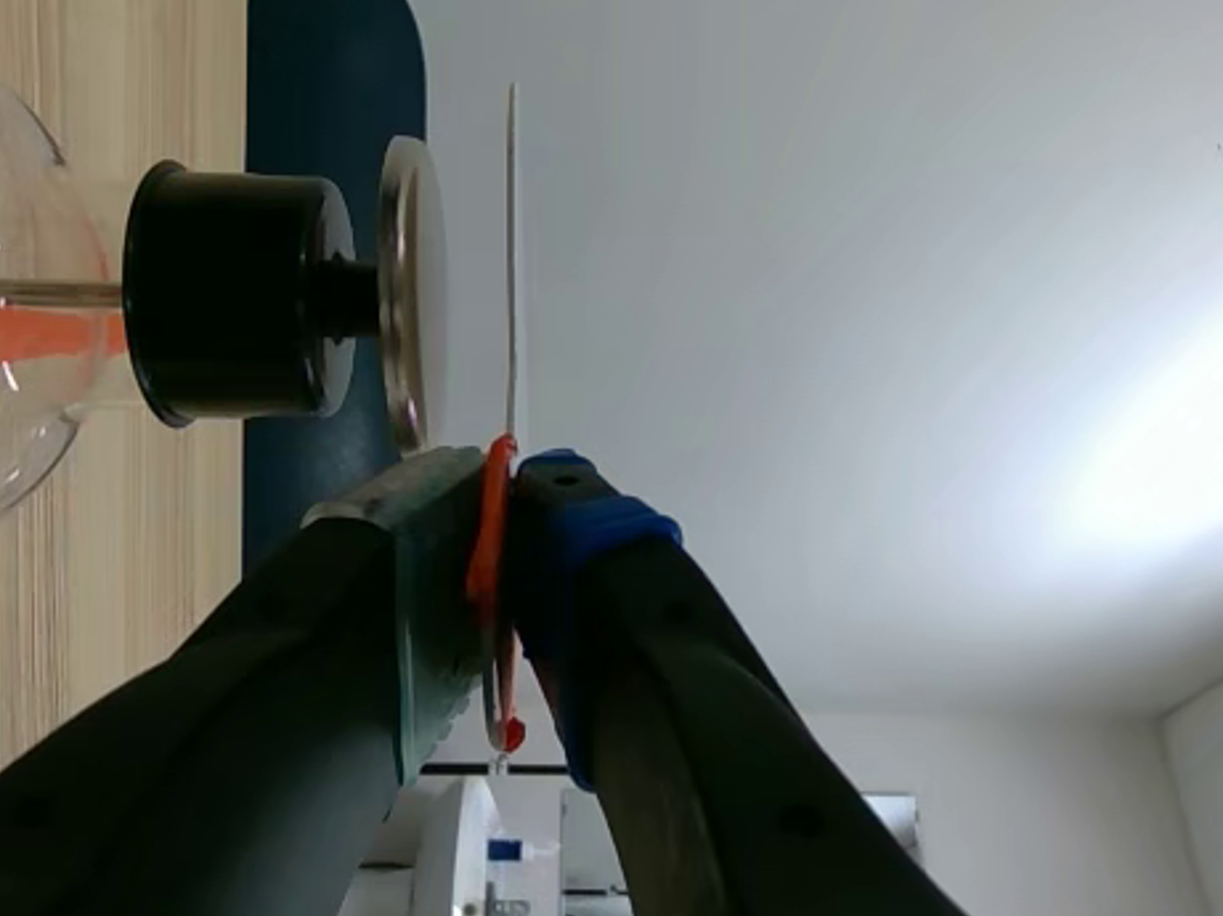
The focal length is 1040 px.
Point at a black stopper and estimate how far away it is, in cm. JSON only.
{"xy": [248, 293], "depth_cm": 13.8}
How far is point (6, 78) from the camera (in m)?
0.311
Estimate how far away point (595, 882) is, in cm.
251.3
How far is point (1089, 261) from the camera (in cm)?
121.8
